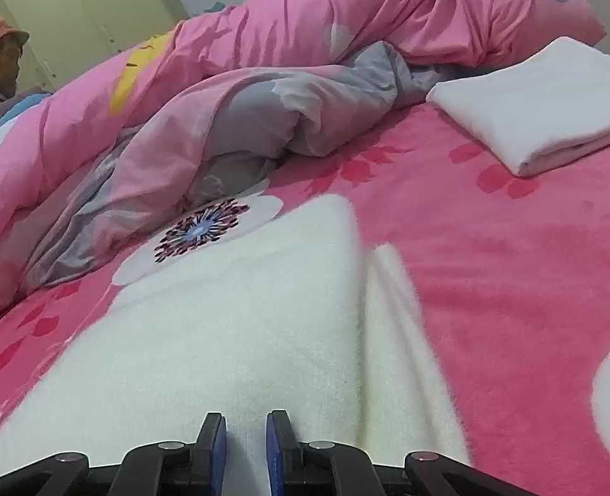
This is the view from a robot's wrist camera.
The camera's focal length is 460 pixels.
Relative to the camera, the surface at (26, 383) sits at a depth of 41.7 cm.
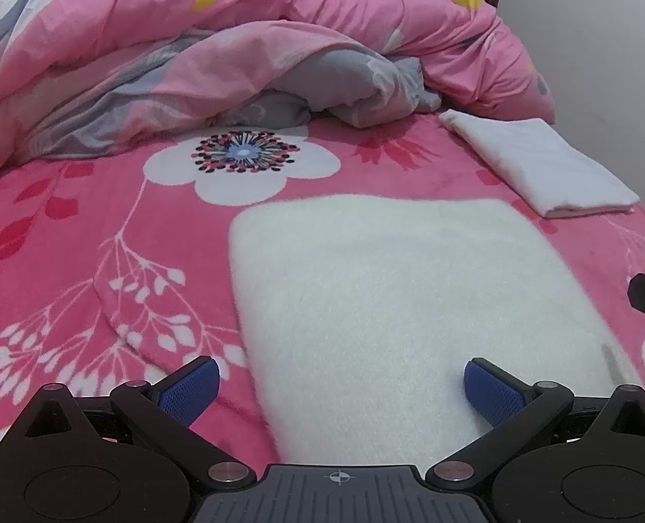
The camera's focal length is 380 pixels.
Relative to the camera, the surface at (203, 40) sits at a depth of 45.5 cm.
